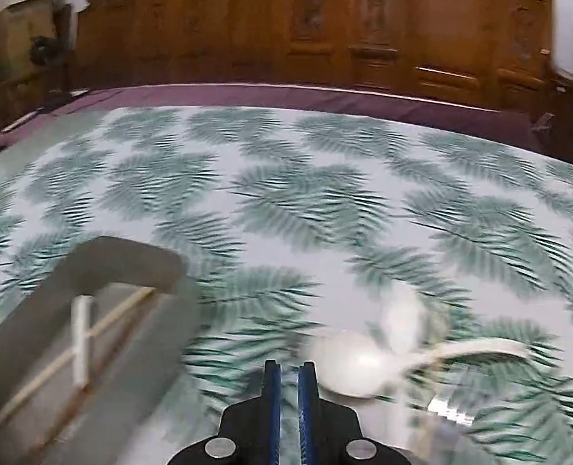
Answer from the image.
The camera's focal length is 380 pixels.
Question: If I'm looking through this camera, how far away is pixel (159, 63)?
Answer: 1.48 m, roughly.

Question: Please tell me the depth of pixel (191, 46) as seen from the camera.
Answer: Pixel (191, 46) sits about 1.40 m away.

Question: Could you tell me how far apart pixel (305, 63) and pixel (183, 23) really are?
Answer: roughly 0.57 m

Question: What is the depth separation between pixel (510, 102) and pixel (305, 63), the farther of the two?
Answer: 0.24 m behind.

Question: Camera distance of pixel (201, 416)?
Answer: 0.22 m or so.

Question: Guess how far pixel (488, 373) is from the lens.
Answer: 0.23 m.

Question: Pixel (183, 23) is how far from the camera?
Answer: About 1.37 m from the camera.

